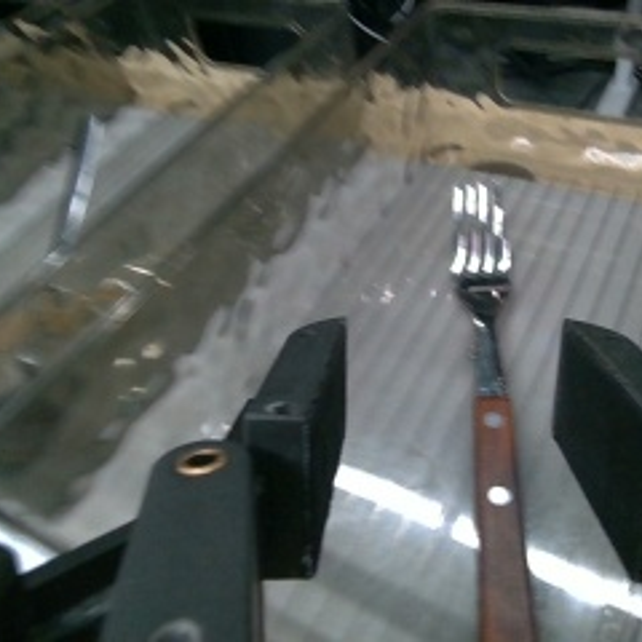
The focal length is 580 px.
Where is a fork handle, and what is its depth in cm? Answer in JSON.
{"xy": [504, 573], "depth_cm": 16.2}
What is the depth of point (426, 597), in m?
0.17
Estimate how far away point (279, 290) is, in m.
0.23
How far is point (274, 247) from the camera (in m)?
0.22
